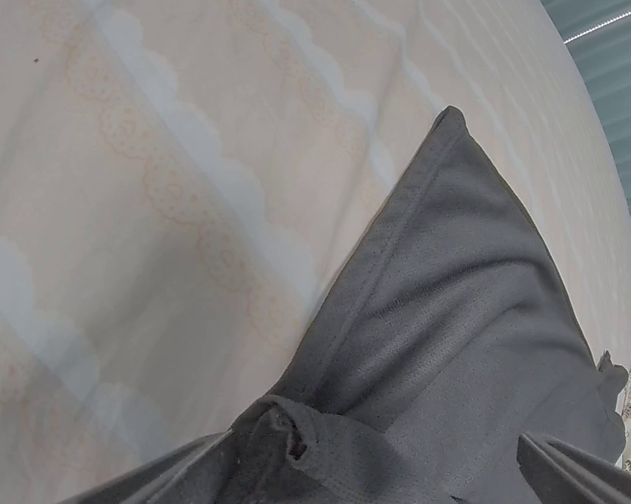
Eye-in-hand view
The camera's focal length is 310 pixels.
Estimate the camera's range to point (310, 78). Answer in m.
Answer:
That's 0.142 metres.
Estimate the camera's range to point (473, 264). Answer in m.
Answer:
That's 0.167 metres.
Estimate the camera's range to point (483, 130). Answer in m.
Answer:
That's 0.220 metres.
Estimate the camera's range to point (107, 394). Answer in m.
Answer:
That's 0.081 metres.
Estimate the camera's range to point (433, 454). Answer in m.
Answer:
That's 0.125 metres.
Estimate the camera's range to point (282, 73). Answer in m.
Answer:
That's 0.134 metres.
